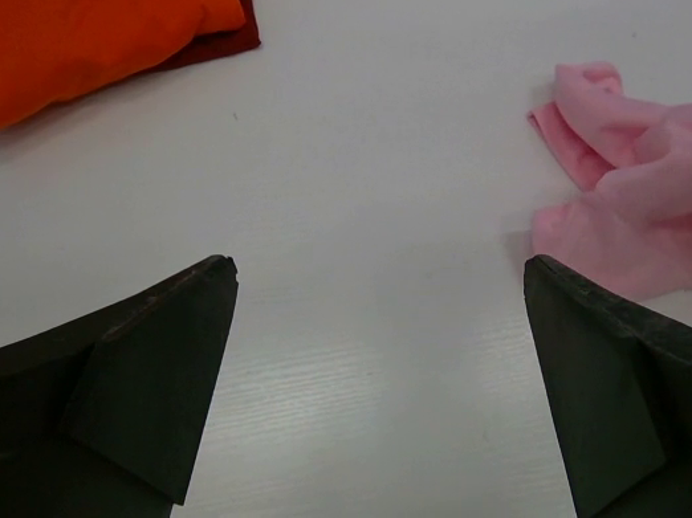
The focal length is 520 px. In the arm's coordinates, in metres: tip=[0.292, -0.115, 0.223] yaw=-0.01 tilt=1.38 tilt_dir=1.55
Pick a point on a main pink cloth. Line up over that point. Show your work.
Main pink cloth: at (670, 176)
Where the gripper would land: (375, 386)
Error right in the picture ≈ 0.205 m
Error up in the picture ≈ 0.133 m
Picture right, in the arm's axes = (cos(yaw), sin(yaw)) = (cos(-0.01), sin(-0.01)) = (1.000, -0.010)
Picture up, in the arm's axes = (-sin(yaw), cos(yaw)) = (0.010, 1.000)
Move = error right * picture right + error up * picture up = 0.205 * (1.000, -0.010) + 0.133 * (0.010, 1.000) = (0.206, 0.131) m
Goal = tip + move = (0.292, -0.115) + (0.206, 0.131) = (0.498, 0.016) m
Length of the move = sqrt(0.206^2 + 0.131^2) = 0.244 m
Lined up to begin with (within 0.02 m)? 0.244 >= 0.02, so no
